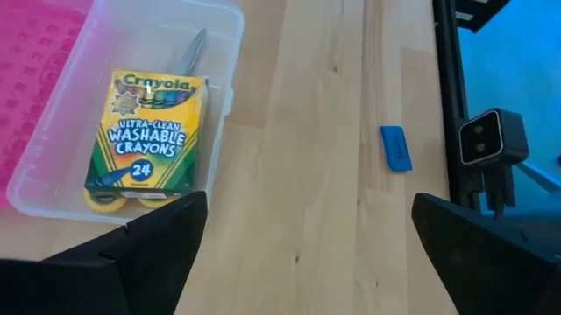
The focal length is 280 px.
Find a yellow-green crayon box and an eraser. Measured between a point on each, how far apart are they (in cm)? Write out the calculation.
Yellow-green crayon box: pixel (143, 161), depth ~ 20.2 cm
Eraser: pixel (398, 158), depth ~ 27.6 cm
Difference across the image ~ 21.2 cm
Depth difference = 27.6 - 20.2 = 7.4 cm
Distance = sqrt(difference across the image**2 + depth difference**2) = sqrt(21.2**2 + 7.4**2) = 22.5 cm
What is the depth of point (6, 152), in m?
0.226
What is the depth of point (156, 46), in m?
0.282
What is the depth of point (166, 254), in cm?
8.1
